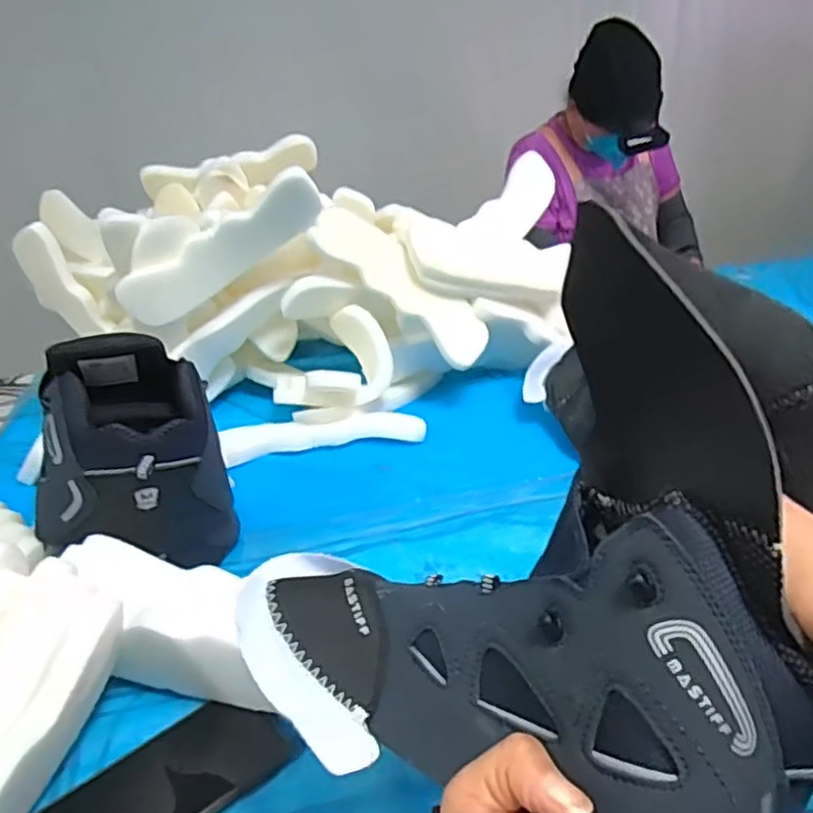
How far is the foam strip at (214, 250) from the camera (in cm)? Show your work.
Endpoints: (120, 304), (305, 171)
Physical span: about 26.8 cm
Span in the image = sqrt((305 - 120)^2 + (304 - 171)^2) = 228 px
Focal length: about 700 px
Distance from the camera = focal length * physical span / span in the image = 700 * 26.8 / 228 = 82.3 cm
